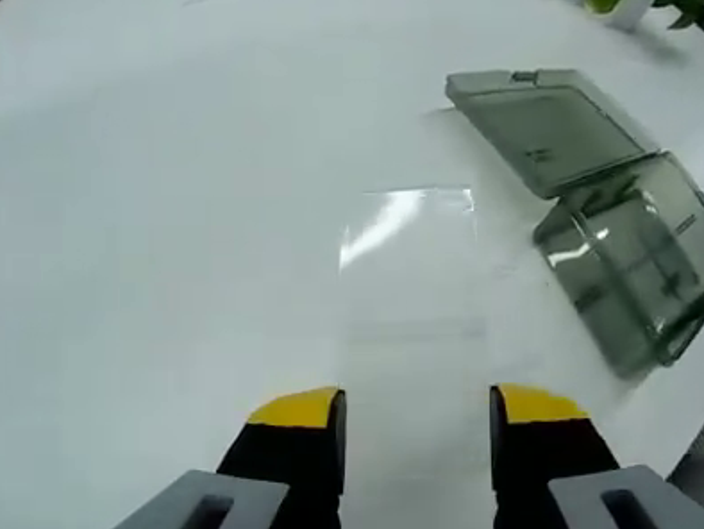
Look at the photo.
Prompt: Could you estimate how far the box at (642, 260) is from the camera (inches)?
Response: 9 inches

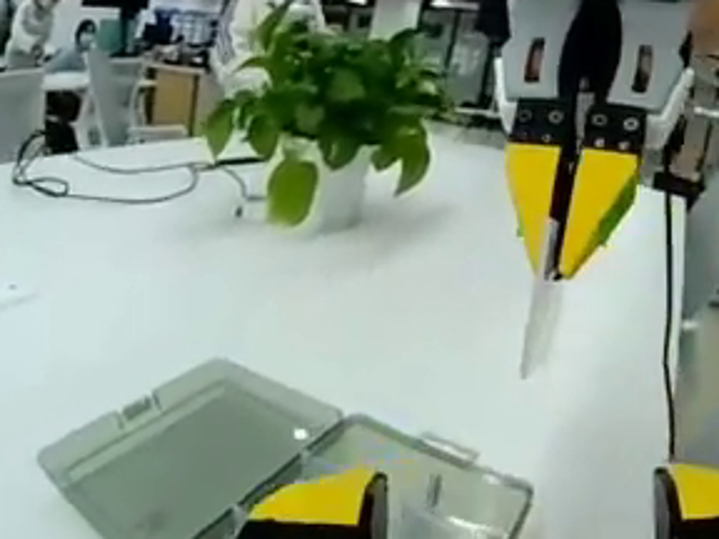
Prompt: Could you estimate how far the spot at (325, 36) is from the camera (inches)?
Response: 27 inches

